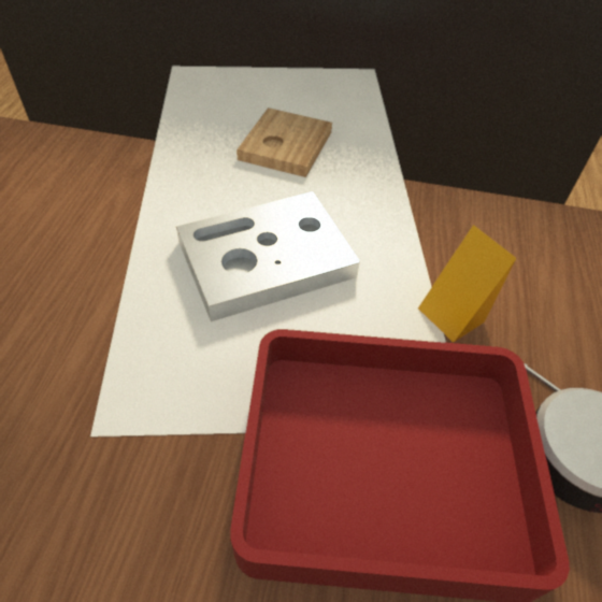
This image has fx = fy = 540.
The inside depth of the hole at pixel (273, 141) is 0.2 inches.
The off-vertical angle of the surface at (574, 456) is 90 degrees.
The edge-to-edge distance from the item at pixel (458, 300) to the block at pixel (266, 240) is 2.5 inches.
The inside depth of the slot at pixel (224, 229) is 0.5 inches.
